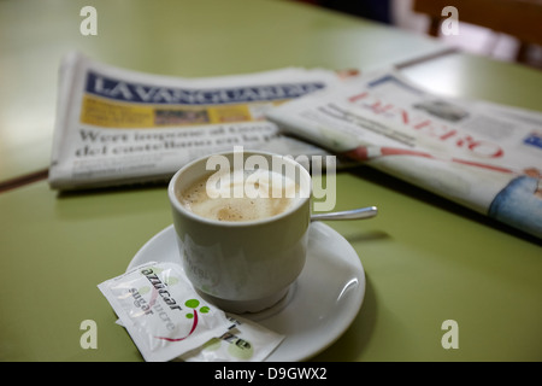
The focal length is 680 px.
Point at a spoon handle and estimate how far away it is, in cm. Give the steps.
Position in the image: (347, 214)
Endpoints: (311, 217), (377, 211)
Apparent size = √((377 − 311)² + (217 − 211)²) = 66 px
Physical size ≈ 4.5 cm
Distance = focal length × physical size ÷ apparent size = 680 × 4.5 ÷ 66 = 46.4 cm
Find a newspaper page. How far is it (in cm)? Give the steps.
Position in the image: (165, 120)
Endpoints: (54, 134), (336, 81)
Apparent size = √((336 − 54)² + (134 − 81)²) = 287 px
Physical size ≈ 24.2 cm
Distance = focal length × physical size ÷ apparent size = 680 × 24.2 ÷ 287 = 57.3 cm
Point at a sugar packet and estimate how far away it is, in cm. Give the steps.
Position in the image: (163, 310)
Endpoints: (106, 280), (211, 338)
Apparent size = √((211 − 106)² + (338 − 280)²) = 120 px
Physical size ≈ 6.7 cm
Distance = focal length × physical size ÷ apparent size = 680 × 6.7 ÷ 120 = 38.0 cm
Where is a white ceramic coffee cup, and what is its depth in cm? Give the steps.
Position in the image: (242, 245)
Endpoints: (190, 163), (278, 300)
Apparent size = √((278 − 190)² + (300 − 163)²) = 163 px
Physical size ≈ 8.8 cm
Distance = focal length × physical size ÷ apparent size = 680 × 8.8 ÷ 163 = 36.7 cm
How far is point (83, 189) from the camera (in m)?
0.504
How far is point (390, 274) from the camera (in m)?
0.426
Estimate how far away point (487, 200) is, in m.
0.459
